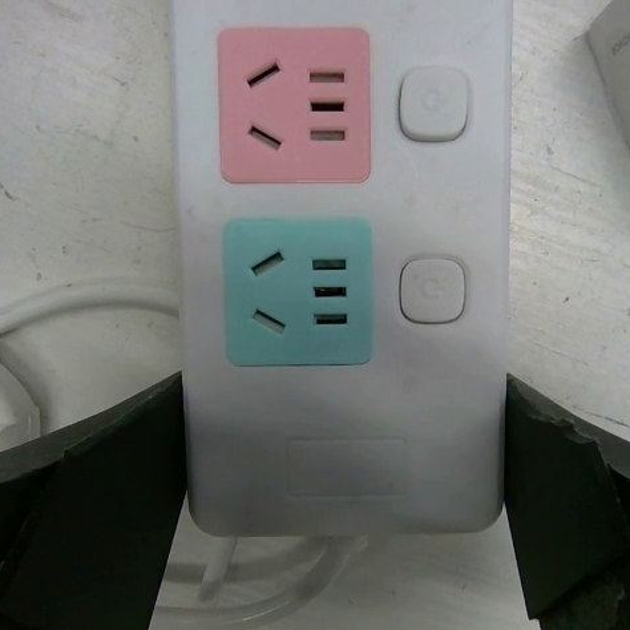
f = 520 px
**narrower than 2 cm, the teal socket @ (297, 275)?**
Nope.

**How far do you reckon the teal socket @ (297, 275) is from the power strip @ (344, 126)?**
I'd say 3.5 cm.

